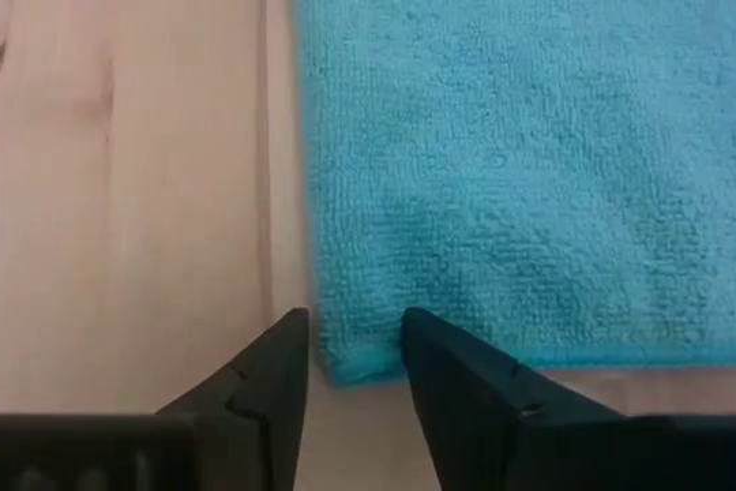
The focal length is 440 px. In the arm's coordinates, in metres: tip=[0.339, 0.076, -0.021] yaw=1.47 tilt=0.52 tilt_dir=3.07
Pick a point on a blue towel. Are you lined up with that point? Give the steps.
Blue towel: pixel (526, 124)
Going straight down, the gripper lands at: (356, 323)
Offset right in the image: about 0.044 m
Offset up in the image: about 0.051 m
Image right, in the arm's axes = (cos(yaw), sin(yaw)) = (cos(1.47), sin(1.47)) = (0.101, 0.995)
Image up, in the arm's axes = (-sin(yaw), cos(yaw)) = (-0.995, 0.101)
Move = offset right * image right + offset up * image up = 0.044 * (0.101, 0.995) + 0.051 * (-0.995, 0.101) = (-0.046, 0.049) m
New position = tip + move = (0.339, 0.076) + (-0.046, 0.049) = (0.293, 0.125) m
Length of the move = sqrt((-0.046)^2 + 0.049^2) = 0.067 m
Lined up (within 0.02 m)? 0.067 >= 0.02, so no
